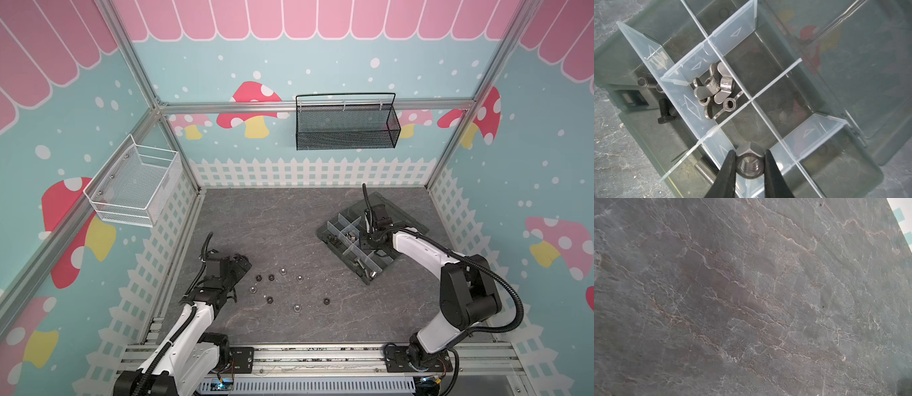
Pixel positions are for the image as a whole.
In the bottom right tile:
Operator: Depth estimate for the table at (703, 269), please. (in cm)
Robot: It's 17.0 cm away.
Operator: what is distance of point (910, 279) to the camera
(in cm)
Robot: Approximately 43.4 cm.
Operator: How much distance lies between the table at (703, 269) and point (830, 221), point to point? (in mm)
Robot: Straight line: 208 mm.
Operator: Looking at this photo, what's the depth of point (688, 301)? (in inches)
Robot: 6.2 in, roughly.
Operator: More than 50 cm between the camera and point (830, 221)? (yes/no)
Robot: No
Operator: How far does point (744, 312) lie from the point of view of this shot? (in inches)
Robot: Somewhere near 7.3 in.
